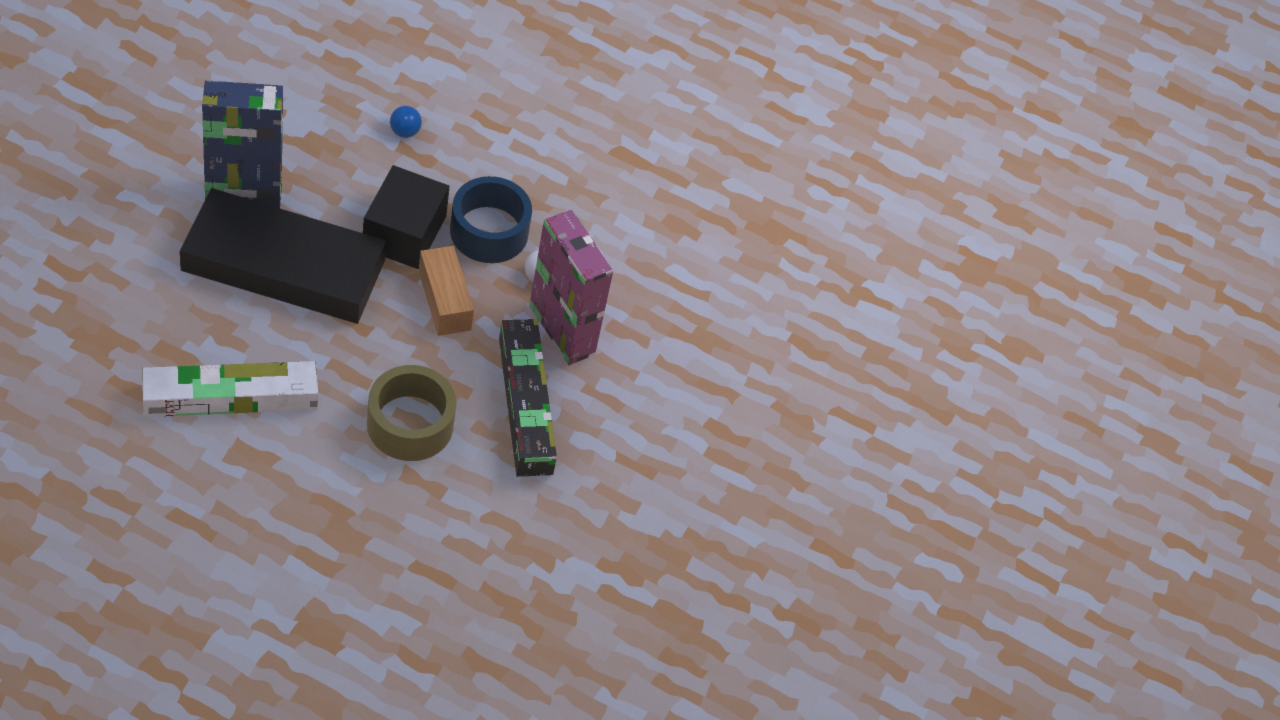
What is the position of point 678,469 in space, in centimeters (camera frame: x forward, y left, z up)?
(256.1, -4.4, -12.6)

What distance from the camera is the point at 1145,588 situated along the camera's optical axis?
2559mm

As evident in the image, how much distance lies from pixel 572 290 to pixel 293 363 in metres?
0.326

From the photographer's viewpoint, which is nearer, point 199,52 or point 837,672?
point 837,672

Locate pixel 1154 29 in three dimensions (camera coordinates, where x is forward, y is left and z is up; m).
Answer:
(3.076, -0.708, 0.455)

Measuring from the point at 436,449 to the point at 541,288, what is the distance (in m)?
0.234

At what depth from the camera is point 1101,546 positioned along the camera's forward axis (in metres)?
2.583

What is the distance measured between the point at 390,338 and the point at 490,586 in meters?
0.344

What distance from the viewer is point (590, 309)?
2542 mm

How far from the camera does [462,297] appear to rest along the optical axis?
102.57 inches

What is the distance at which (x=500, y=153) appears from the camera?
2.789 m

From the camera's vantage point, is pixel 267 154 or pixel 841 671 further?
pixel 267 154

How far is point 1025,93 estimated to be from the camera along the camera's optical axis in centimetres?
297.3

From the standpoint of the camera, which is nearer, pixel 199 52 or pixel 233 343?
pixel 233 343

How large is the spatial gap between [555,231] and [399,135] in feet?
1.137

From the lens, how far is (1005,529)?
2.578 metres

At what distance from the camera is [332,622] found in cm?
239.1
